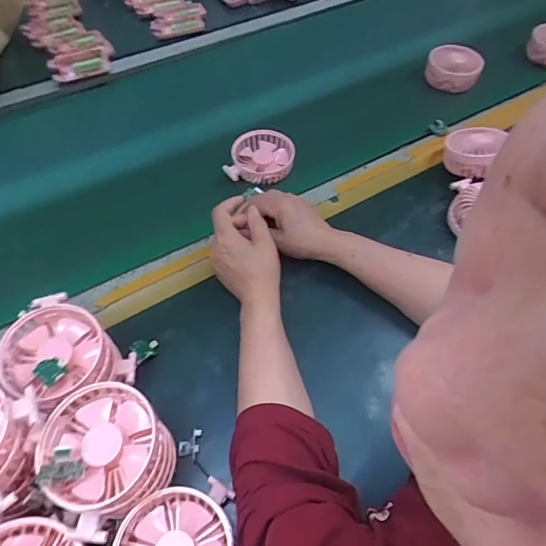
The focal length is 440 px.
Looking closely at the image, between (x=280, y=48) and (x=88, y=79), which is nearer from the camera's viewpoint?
(x=88, y=79)

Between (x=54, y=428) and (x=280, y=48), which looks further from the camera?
(x=280, y=48)

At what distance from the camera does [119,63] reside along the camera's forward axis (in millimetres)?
800

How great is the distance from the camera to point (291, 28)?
34.19 inches

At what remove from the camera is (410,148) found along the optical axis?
675mm

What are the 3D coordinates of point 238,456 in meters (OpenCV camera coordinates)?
(-0.031, 0.167, 0.400)

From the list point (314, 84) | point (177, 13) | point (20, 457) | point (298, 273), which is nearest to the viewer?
point (20, 457)

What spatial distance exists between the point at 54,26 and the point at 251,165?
0.504 m

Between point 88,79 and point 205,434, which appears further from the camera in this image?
point 88,79

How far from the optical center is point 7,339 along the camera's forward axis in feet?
1.323

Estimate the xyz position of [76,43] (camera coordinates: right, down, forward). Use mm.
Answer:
(-362, -421, 807)

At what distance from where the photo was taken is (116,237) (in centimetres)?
62.6

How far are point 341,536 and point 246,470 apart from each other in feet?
0.472

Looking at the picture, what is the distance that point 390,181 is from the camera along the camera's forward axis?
2.085ft

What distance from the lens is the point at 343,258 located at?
52.8 cm

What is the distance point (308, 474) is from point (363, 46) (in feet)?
3.049

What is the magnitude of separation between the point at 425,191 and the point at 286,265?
0.801 ft

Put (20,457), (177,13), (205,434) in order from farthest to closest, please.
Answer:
(177,13)
(205,434)
(20,457)

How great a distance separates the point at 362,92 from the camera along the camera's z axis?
0.728m

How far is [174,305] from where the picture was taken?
52.8cm

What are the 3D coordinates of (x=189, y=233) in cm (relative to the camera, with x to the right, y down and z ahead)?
(-12.1, -5.7, 63.6)

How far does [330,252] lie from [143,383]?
0.857ft

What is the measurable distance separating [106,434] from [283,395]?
16.2 centimetres
